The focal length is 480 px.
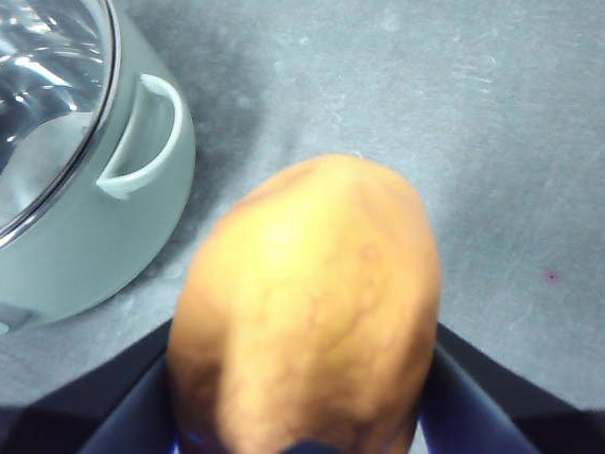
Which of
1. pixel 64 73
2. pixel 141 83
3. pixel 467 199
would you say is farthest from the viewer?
pixel 64 73

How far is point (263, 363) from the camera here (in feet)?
0.302

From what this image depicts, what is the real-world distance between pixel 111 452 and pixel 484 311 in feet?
0.921

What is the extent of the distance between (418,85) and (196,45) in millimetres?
202

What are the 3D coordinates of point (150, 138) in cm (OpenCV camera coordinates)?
(-9.0, -5.3, 28.4)

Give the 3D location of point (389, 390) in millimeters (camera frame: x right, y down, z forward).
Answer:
(18, 34, 98)

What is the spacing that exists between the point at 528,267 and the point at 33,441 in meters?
0.321

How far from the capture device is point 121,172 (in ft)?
0.884

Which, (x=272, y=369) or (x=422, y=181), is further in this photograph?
(x=422, y=181)

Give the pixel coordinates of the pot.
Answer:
(49, 186)

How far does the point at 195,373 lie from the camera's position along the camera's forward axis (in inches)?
4.08

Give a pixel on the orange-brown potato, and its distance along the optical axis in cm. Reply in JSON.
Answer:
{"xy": [309, 324], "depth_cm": 9.0}

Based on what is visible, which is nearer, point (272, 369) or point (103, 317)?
point (272, 369)

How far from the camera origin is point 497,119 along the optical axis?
1.213ft

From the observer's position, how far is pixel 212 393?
100 mm

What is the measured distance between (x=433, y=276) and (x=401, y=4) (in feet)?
1.232

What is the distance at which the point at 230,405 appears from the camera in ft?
0.316

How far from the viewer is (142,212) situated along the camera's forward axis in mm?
306

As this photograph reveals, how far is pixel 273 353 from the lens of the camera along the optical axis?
91 millimetres
